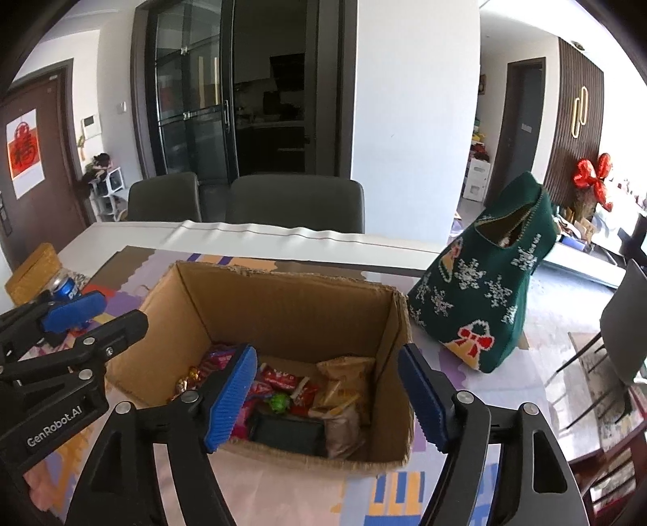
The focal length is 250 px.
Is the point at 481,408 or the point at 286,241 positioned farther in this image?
the point at 286,241

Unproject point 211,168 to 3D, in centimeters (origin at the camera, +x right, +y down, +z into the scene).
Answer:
(-79.2, -75.4, 145.7)

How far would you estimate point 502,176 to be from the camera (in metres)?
2.513

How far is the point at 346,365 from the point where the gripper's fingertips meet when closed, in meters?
0.154

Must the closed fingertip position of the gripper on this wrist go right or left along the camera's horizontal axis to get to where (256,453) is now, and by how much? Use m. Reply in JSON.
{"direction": "left", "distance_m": 0.040}

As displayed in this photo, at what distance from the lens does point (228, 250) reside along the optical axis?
53.0 centimetres

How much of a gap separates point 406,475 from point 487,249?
26.3 cm

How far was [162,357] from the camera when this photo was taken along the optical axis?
0.211m

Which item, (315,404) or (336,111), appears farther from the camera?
(336,111)

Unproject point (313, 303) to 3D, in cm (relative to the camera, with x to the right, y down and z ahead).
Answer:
(-1.3, 2.3, 23.5)

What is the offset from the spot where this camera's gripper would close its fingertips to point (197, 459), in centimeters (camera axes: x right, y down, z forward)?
(-3.5, 1.1, -8.3)

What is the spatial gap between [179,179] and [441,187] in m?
1.222

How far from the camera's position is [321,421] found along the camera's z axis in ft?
0.800

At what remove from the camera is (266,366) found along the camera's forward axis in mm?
293

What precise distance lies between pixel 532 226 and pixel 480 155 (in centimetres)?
343.5

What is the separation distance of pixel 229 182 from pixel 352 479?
1.657 metres

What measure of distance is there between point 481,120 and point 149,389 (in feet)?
13.803

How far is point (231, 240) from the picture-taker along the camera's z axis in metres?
0.563

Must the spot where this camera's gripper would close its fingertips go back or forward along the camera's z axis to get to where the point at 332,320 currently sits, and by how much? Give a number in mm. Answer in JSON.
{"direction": "forward", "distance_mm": 117}

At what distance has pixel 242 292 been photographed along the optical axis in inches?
9.53

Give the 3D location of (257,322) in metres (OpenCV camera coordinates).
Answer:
(-0.079, 0.049, 0.270)

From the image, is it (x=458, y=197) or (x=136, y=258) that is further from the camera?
(x=458, y=197)

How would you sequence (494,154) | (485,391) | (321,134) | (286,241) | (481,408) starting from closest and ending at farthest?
(481,408) → (485,391) → (286,241) → (321,134) → (494,154)

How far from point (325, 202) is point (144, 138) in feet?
5.645

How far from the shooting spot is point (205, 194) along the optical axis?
160.2 centimetres

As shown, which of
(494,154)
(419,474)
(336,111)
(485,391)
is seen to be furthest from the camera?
(494,154)

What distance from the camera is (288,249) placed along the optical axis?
0.533 meters
